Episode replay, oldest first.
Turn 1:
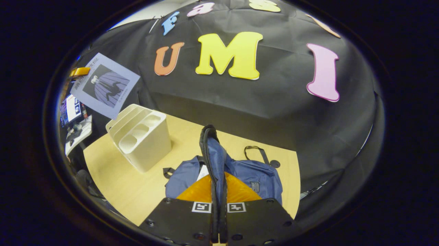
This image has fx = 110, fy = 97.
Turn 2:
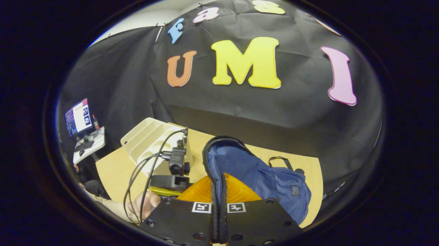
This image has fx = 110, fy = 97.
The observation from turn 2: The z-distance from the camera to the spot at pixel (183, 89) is 736 mm.
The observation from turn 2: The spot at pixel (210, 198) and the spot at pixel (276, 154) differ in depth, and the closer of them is the spot at pixel (210, 198).
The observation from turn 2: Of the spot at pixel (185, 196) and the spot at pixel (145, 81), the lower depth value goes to the spot at pixel (185, 196).
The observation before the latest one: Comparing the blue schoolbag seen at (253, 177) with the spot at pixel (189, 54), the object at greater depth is the spot at pixel (189, 54).
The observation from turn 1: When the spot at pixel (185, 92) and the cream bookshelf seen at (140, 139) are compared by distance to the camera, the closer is the cream bookshelf seen at (140, 139).
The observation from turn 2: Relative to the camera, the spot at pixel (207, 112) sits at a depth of 695 mm.
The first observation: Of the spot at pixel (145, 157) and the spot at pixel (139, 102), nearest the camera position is the spot at pixel (145, 157).
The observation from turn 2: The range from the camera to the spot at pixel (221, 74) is 552 mm.
